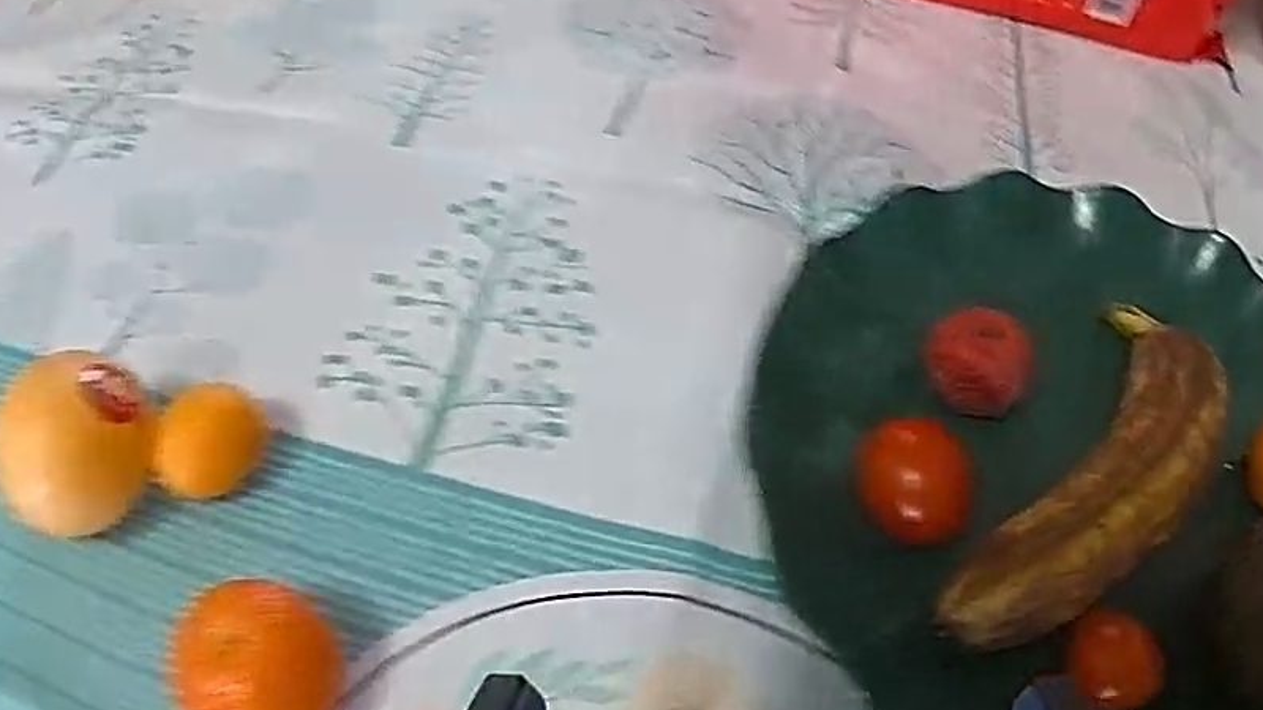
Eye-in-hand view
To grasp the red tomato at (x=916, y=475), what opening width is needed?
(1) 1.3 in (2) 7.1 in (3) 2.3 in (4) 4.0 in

1

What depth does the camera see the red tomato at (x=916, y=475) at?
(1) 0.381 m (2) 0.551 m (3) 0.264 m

3

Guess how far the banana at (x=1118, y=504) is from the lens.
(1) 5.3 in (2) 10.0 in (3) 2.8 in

2

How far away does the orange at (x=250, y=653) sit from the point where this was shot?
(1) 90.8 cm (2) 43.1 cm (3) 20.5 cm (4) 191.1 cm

3

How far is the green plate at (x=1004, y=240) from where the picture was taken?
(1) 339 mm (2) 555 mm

1

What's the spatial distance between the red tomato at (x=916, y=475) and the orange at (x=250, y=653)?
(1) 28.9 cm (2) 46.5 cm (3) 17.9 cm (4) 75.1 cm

3

